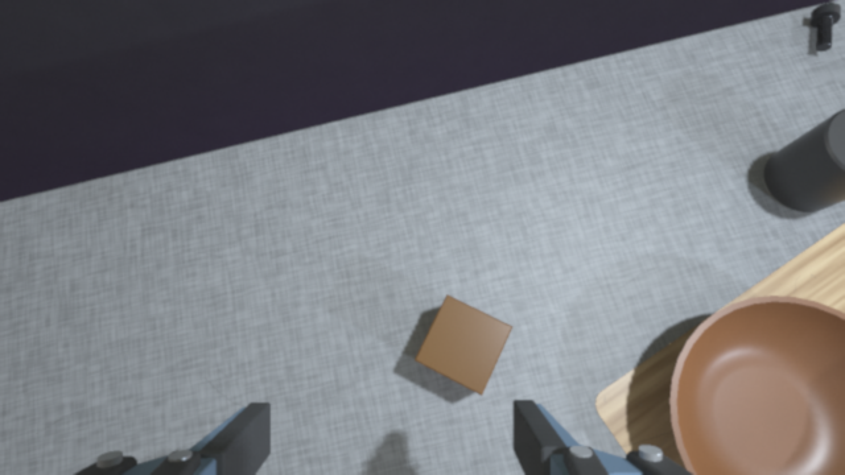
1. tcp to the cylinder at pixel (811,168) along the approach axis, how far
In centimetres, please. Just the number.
10.5
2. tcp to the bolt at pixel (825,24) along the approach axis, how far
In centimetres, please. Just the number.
15.3
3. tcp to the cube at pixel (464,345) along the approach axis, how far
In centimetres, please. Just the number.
9.0
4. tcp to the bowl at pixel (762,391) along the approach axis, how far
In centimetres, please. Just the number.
10.6
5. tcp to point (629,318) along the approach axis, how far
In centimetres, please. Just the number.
12.4
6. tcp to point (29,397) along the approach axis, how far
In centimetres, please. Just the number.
13.3
